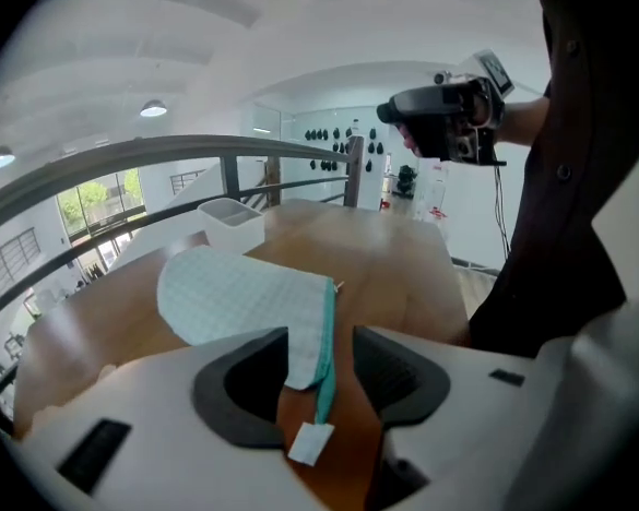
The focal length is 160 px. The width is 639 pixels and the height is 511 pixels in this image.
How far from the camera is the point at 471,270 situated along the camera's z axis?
1.54 m

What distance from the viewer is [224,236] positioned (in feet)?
0.96

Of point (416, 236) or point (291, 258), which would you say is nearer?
point (291, 258)

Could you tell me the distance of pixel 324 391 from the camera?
11.2cm

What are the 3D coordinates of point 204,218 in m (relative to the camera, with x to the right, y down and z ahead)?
(-0.237, -0.074, 0.294)

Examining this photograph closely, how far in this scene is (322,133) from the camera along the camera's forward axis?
346.3cm

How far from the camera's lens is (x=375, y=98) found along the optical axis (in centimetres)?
242.2

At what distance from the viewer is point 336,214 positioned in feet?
1.90

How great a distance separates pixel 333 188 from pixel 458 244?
317.0 cm

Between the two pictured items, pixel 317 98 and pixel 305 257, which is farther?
pixel 317 98

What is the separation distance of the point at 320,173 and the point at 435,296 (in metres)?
4.32

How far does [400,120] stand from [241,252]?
33.7 centimetres

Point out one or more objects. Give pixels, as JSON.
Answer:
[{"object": "small white tag", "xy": [310, 443]}, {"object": "pale mint fabric zipper pouch", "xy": [244, 297]}]

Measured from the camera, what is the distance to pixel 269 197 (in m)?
2.70

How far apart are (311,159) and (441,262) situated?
4.39 metres

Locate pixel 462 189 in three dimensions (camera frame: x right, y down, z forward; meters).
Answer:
(1.632, -0.734, 1.427)

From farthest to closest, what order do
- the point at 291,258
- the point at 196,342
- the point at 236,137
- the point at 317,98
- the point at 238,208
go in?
the point at 317,98 → the point at 236,137 → the point at 238,208 → the point at 291,258 → the point at 196,342

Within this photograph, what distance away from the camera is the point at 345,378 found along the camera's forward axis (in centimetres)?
13.2
